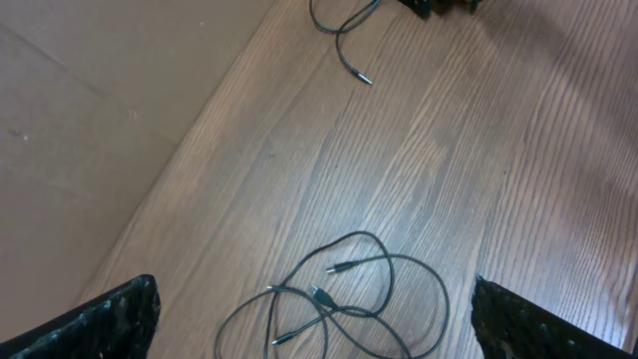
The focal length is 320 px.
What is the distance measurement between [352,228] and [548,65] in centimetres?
42.3

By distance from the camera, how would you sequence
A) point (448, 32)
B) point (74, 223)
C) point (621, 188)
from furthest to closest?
point (448, 32) > point (74, 223) > point (621, 188)

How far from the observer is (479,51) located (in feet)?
1.844

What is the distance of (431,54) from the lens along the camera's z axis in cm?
57.9

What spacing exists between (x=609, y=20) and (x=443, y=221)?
44.5cm

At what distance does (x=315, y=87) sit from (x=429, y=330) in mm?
442

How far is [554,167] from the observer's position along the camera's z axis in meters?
0.480

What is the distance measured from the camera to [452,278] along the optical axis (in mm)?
459

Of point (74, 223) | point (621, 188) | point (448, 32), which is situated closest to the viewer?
point (621, 188)

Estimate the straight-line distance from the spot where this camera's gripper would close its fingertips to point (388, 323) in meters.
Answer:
0.410

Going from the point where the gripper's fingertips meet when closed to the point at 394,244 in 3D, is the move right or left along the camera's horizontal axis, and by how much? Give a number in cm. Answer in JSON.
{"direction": "right", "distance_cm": 11.3}

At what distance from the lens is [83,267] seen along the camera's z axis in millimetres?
548

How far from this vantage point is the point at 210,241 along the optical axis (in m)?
0.546

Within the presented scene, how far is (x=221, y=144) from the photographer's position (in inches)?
23.73

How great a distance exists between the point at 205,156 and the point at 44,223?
256mm

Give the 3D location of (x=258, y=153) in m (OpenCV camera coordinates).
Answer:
(-0.110, -0.048, 0.582)

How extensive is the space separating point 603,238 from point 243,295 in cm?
52.2

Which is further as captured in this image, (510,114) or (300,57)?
(300,57)

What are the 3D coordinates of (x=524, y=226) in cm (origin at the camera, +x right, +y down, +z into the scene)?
(29.4, 6.7, 46.2)

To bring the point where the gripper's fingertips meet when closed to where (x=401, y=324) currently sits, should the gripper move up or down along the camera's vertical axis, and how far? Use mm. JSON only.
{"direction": "down", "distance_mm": 169}

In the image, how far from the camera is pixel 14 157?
40.0cm

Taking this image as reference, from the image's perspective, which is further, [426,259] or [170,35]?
[170,35]

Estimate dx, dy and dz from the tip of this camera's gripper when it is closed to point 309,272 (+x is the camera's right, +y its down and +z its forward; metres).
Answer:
(-0.015, 0.109, 0.404)

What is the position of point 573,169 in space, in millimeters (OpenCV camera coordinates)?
(375, -16, 474)

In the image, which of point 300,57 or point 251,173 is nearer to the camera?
point 251,173

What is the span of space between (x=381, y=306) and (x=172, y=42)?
0.524 m

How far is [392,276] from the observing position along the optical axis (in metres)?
0.474
